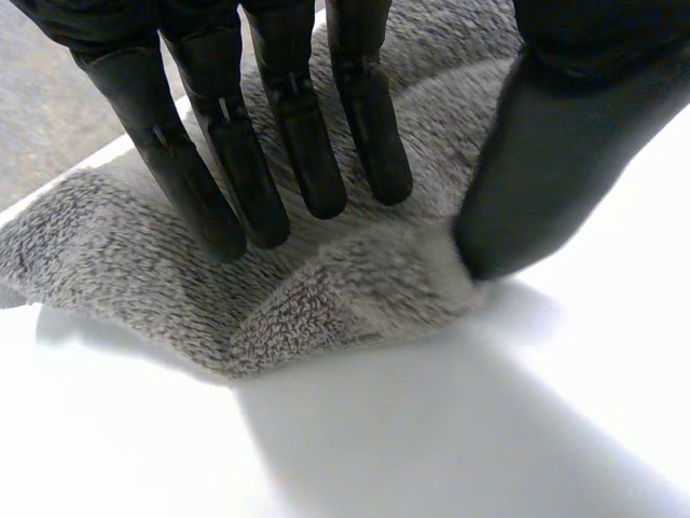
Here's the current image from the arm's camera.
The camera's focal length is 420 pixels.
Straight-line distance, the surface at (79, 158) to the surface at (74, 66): 11.1 centimeters.
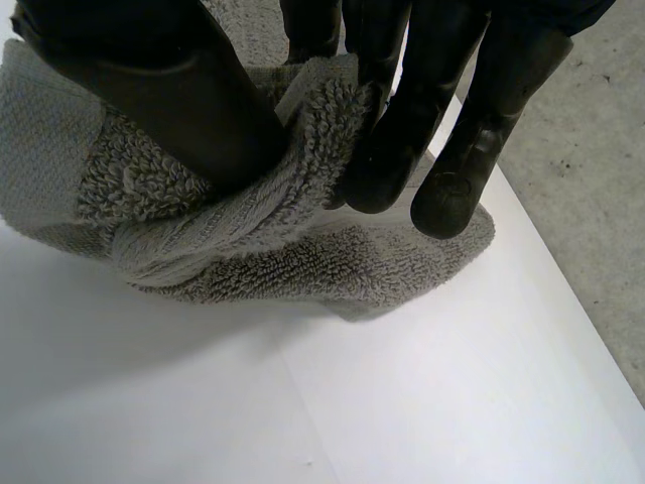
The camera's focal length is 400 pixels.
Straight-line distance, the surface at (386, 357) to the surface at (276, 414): 7.9 centimeters.
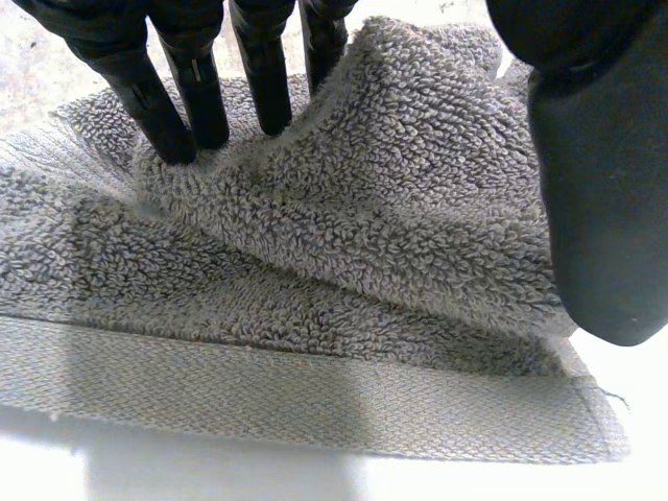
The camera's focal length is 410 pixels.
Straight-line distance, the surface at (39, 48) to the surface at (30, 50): 1.0 centimeters.
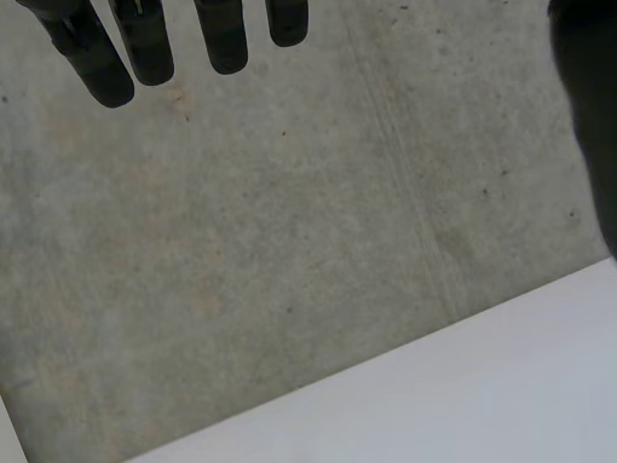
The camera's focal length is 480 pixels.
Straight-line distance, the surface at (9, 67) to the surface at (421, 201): 54.9 centimeters.
